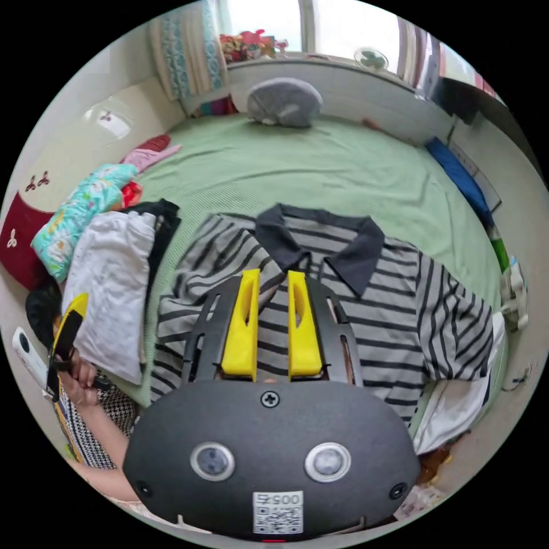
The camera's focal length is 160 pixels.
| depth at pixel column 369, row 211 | 13 inches |
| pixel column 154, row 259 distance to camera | 11 inches |
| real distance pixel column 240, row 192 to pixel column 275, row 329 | 13 inches |
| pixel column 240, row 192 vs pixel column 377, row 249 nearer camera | pixel column 377, row 249 |
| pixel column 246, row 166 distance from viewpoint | 17 inches |
